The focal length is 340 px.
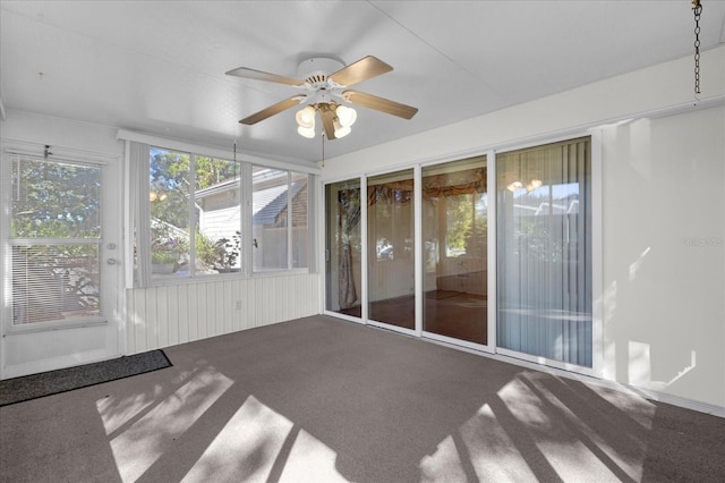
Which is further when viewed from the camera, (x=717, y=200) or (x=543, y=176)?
(x=543, y=176)

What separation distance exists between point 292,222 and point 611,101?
13.5 ft

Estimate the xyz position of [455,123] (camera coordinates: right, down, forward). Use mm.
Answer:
(1060, -1342, 3844)

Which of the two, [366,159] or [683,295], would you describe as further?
[366,159]

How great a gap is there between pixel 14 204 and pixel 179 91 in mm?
2005

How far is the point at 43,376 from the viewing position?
3182mm

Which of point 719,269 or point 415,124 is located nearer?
point 719,269

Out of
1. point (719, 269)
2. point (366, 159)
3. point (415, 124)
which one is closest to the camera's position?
point (719, 269)

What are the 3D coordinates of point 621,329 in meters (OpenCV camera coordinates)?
(2.15, 0.73, 2.82)

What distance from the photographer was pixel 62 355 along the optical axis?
136 inches

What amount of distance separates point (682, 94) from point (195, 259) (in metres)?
5.00

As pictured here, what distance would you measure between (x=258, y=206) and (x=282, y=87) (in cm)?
237

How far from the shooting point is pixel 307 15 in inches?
76.9

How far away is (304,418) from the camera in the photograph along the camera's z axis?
2373 mm

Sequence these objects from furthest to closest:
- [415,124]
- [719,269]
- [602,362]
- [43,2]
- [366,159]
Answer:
[366,159], [415,124], [602,362], [719,269], [43,2]

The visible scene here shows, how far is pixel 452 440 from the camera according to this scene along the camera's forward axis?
212 cm

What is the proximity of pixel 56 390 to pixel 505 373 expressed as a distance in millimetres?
3926

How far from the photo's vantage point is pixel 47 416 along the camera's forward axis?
2438 millimetres

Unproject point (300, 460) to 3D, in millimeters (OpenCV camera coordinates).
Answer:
(-351, 1247, 1928)

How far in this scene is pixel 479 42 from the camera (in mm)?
2279

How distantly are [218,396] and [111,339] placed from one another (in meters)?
1.88

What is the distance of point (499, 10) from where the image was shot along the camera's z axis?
6.44 ft

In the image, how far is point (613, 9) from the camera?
197 centimetres
